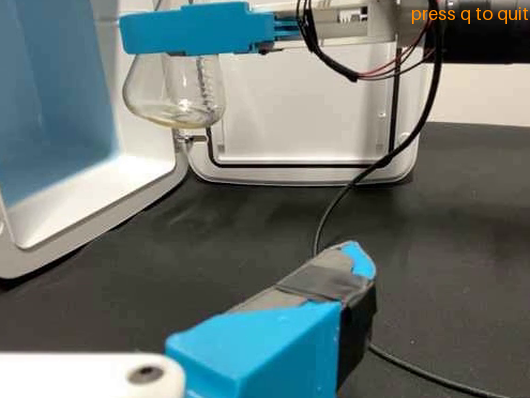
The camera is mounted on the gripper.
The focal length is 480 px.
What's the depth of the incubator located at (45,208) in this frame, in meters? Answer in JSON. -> {"result_m": 0.475}
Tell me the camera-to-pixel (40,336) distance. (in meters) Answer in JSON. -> {"result_m": 0.341}
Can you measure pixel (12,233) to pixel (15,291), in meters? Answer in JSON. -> {"result_m": 0.046}
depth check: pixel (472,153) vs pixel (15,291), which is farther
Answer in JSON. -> {"result": "pixel (472,153)"}
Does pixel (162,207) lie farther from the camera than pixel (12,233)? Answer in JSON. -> {"result": true}
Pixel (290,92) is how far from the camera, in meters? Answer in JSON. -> {"result_m": 0.526}
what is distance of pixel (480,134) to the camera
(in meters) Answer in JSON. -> {"result_m": 0.689}
